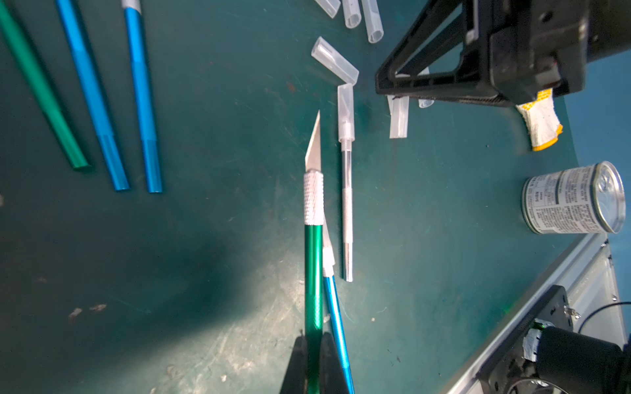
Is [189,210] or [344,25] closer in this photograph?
[189,210]

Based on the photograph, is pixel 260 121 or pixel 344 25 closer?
pixel 260 121

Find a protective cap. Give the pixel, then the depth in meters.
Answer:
(345, 109), 0.171 meters

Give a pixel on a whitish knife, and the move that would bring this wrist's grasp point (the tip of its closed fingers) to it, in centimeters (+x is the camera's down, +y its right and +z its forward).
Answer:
[346, 211], offset (-4.8, 2.6, 7.5)

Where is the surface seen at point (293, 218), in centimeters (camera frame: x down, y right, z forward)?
(0.7, -1.3, 15.6)

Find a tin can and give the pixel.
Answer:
(573,198)

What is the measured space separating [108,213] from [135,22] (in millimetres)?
98

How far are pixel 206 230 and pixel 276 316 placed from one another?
7.0 cm

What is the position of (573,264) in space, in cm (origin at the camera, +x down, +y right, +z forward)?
(7.8, 39.3, 33.0)

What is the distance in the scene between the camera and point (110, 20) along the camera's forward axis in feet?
0.388

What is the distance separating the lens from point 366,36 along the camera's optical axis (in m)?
0.188

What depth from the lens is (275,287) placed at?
0.490ft

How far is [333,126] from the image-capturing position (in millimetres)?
172

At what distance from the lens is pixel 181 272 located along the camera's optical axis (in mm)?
128

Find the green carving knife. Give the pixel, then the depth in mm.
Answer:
(313,259), 88 mm

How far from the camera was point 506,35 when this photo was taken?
0.098m

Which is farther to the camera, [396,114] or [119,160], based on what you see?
[396,114]

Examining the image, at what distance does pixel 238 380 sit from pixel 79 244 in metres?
0.113

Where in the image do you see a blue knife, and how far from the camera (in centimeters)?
(336,323), 16.1 centimeters

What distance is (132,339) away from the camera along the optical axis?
0.385 ft

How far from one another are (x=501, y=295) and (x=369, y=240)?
0.201 metres

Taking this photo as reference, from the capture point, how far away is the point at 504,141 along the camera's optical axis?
0.880 feet
